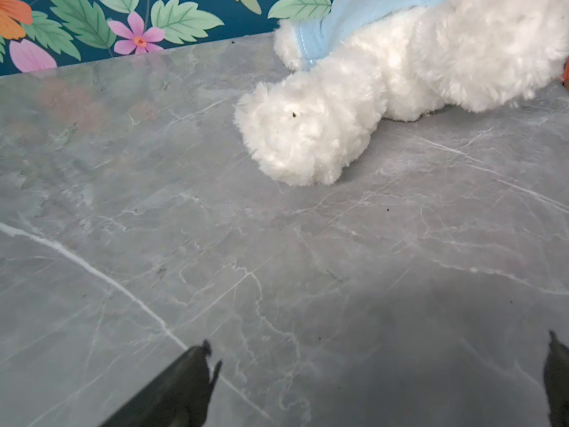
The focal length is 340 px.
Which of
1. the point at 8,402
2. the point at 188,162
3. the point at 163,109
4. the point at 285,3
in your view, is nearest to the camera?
the point at 8,402

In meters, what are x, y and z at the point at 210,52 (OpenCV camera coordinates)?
(-0.085, -0.183, 0.420)

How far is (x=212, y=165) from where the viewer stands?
0.947 feet

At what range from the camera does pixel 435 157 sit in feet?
0.78

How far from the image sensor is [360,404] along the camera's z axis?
165 millimetres

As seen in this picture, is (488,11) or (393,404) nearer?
(488,11)

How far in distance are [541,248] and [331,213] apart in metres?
0.13

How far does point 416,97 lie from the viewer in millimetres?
228

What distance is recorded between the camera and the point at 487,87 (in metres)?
0.14

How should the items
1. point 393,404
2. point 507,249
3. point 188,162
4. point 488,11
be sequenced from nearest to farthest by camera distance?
point 488,11
point 393,404
point 507,249
point 188,162

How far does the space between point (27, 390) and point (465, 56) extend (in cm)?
27.0

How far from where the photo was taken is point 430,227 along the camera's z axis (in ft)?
0.67

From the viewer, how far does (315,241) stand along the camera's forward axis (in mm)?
222

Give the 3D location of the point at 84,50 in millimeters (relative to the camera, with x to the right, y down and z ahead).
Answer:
(-221, -178, 435)

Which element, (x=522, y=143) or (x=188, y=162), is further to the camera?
(x=188, y=162)

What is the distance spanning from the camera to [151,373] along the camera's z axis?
203mm

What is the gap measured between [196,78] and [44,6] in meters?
0.17

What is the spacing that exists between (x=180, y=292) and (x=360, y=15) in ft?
0.70

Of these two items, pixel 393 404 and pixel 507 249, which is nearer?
pixel 393 404

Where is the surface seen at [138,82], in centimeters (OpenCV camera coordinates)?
(-15.0, -13.4, 39.8)

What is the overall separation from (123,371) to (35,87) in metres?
0.36

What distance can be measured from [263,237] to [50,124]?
0.27 meters

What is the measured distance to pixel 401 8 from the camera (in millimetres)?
211
